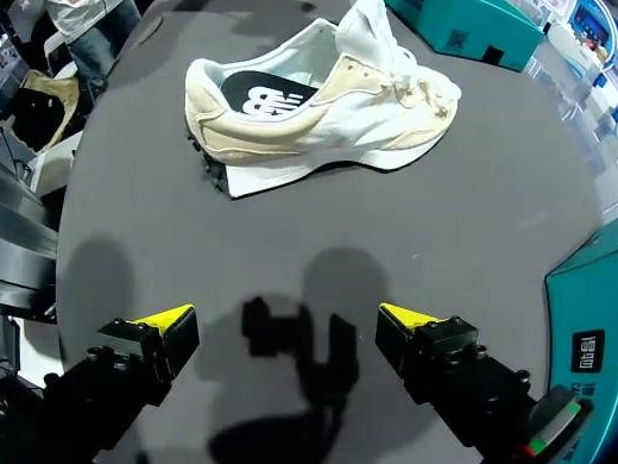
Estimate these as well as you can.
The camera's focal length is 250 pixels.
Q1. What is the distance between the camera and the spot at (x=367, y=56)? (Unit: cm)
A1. 14.1 centimetres

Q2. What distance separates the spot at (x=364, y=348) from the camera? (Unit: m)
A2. 0.196 metres

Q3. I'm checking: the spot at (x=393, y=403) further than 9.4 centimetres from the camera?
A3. yes

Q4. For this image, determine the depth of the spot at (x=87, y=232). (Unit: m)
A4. 0.213 metres

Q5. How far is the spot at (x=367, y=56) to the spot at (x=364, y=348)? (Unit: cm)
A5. 22.6 centimetres

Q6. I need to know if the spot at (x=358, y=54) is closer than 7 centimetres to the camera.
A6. no

